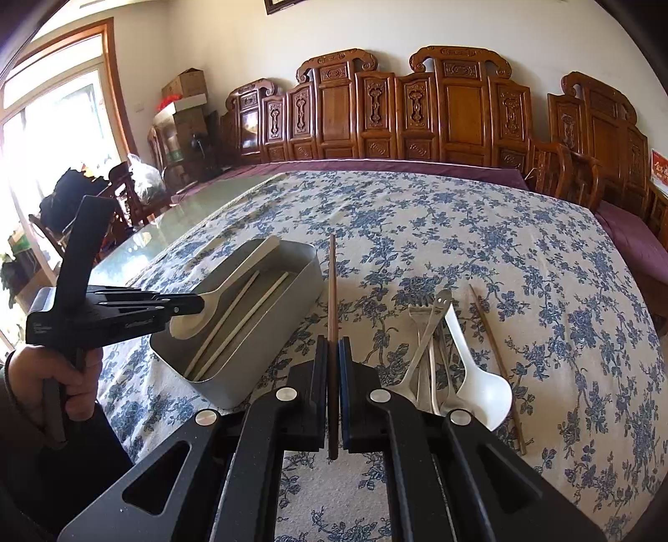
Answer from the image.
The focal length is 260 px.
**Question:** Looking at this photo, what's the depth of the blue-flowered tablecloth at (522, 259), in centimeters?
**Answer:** That's 30.9 cm.

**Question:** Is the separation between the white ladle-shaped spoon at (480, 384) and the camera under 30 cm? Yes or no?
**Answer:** Yes

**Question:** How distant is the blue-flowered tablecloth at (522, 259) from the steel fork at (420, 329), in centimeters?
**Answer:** They're about 21.8 cm apart.

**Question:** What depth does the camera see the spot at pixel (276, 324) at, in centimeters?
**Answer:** Approximately 24.6 cm.

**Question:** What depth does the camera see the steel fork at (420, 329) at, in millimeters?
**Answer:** The steel fork at (420, 329) sits about 255 mm away.

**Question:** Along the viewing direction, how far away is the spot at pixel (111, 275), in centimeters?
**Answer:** The spot at pixel (111, 275) sits about 50.2 cm away.

